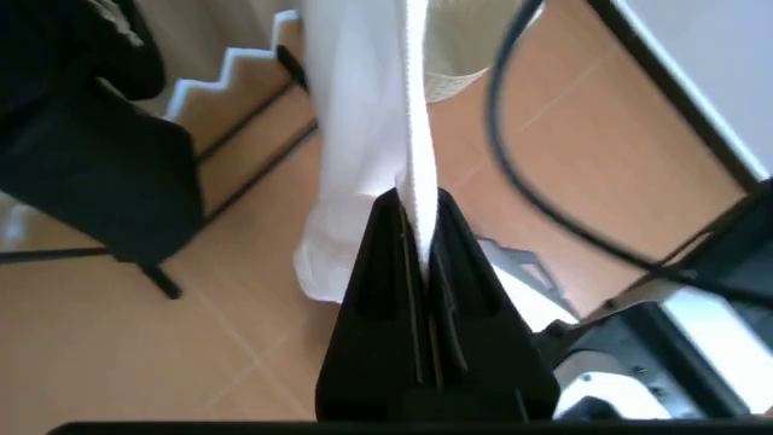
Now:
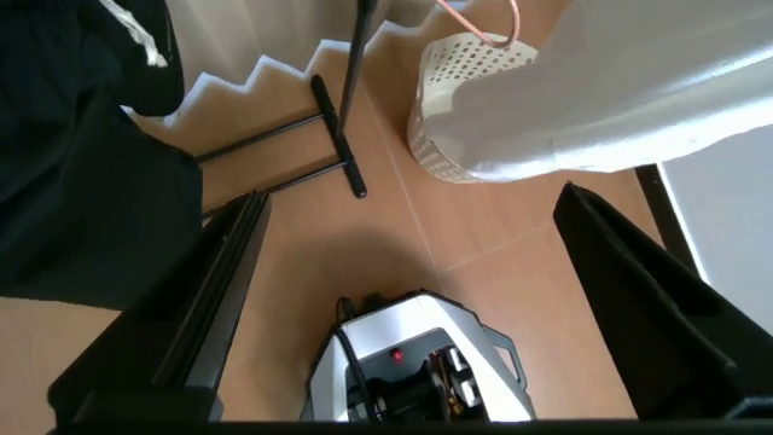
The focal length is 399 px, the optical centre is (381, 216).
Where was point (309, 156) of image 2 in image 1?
[299, 122]
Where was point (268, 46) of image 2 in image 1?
[231, 35]
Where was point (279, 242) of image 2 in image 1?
[299, 209]
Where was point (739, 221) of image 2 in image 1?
[725, 39]
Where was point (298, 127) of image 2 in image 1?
[282, 97]
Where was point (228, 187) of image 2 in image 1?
[238, 175]
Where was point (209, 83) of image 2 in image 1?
[189, 89]
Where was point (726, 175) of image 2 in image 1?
out of view
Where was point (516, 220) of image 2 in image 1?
[510, 119]
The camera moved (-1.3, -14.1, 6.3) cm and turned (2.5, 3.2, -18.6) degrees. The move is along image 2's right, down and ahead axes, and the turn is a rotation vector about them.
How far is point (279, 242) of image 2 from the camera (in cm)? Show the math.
Match in image 1: (299, 209)
Lens distortion: small
With the camera's turn undone = (299, 209) rotated by (-2.5, -3.2, 18.6) degrees = (280, 196)
Disparity in y = 196 − 242 = -46 px
Pixels from centre = 196 − 216 = -20 px
Depth = (focal length × move down − pixels from centre × move ahead) ÷ disparity = (399 × (-14.1) − (-20) × 6.3) ÷ (-46) = (-5625.9 − (-126)) ÷ (-46) = -5499.9 ÷ (-46) = 119.6 cm
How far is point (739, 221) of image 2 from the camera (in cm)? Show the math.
Match in image 1: (725, 39)
Lens distortion: small
With the camera's turn undone = (725, 39) rotated by (-2.5, -3.2, 18.6) degrees = (717, 175)
Disparity in y = 175 − 221 = -46 px
Pixels from centre = 175 − 216 = -41 px
Depth = (focal length × move down − pixels from centre × move ahead) ÷ disparity = (399 × (-14.1) − (-41) × 6.3) ÷ (-46) = (-5625.9 − (-258.3)) ÷ (-46) = -5367.6 ÷ (-46) = 116.7 cm
